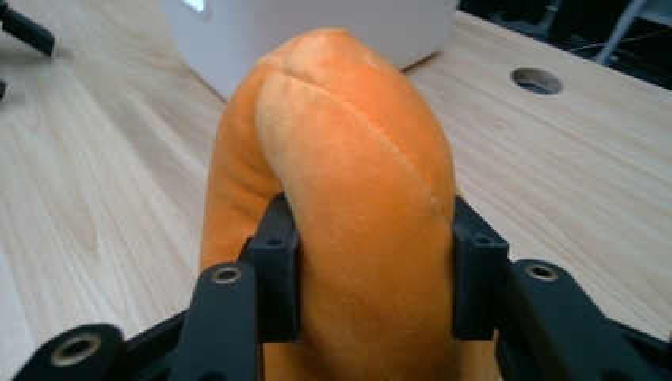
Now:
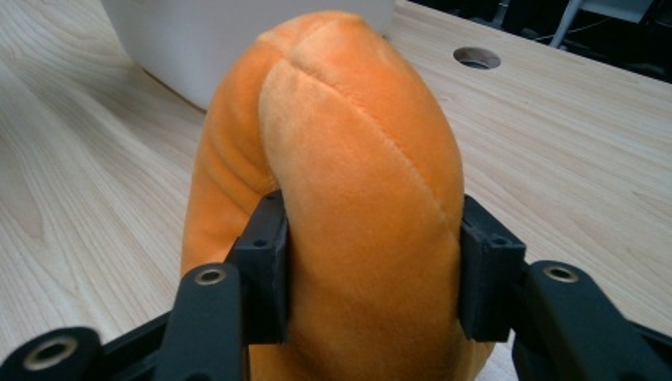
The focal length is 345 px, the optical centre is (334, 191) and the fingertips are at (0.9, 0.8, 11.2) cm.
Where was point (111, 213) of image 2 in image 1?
[161, 230]
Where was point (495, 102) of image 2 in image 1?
[557, 133]
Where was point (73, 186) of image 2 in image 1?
[125, 198]
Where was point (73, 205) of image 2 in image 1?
[125, 218]
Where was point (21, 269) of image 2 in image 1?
[75, 283]
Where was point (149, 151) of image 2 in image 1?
[198, 165]
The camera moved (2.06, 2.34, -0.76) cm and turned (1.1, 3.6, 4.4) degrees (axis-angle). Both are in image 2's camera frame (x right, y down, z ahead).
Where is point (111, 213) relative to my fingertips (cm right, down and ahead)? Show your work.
In image 1: (161, 230)
Lens distortion: small
Without the rotation = (161, 230) rotated by (-1.1, -3.6, -4.4) degrees = (136, 253)
Parallax in y = 253 - 213 = 40 px
Pixels from centre = 253 - 191 = 62 px
Depth = (focal length * move down - pixels from centre * move ahead) / parallax = (345 * 2.34 - 62 * (-0.76)) / 40 = (807.3 - (-47.12)) / 40 = 854.42 / 40 = 21.4 cm
Right of the camera: about -14.0 cm
Down from the camera: about 1.4 cm
Offset = (right, down, depth) - fingertips = (-14.0, 1.4, 21.4) - (0.9, 0.8, 11.2) = (-14.9, 0.6, 10.2) cm
Would closing now pinch that exact spot? no
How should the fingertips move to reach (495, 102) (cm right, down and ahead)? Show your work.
In image 1: (557, 133)
Lens distortion: small
Without the rotation = (557, 133) rotated by (-1.1, -3.6, -4.4) degrees = (522, 126)
Parallax in x = 522 - 495 = 27 px
Pixels from centre = 522 - 334 = 188 px
Depth = (focal length * move right - pixels from centre * move ahead) / parallax = (345 * 2.06 - 188 * (-0.76)) / 27 = (710.7 - (-142.88)) / 27 = 853.58 / 27 = 31.6 cm
Right of the camera = (x - centre x) * depth / focal length = (495 - 334) * 31.6 / 345 = 14.7 cm
Down from the camera = (y - centre y) * depth / focal length = (102 - 191) * 31.6 / 345 = -8.2 cm
Offset = (right, down, depth) - fingertips = (14.7, -8.2, 31.6) - (0.9, 0.8, 11.2) = (13.8, -9.0, 20.4) cm
Would closing now pinch that exact spot? no
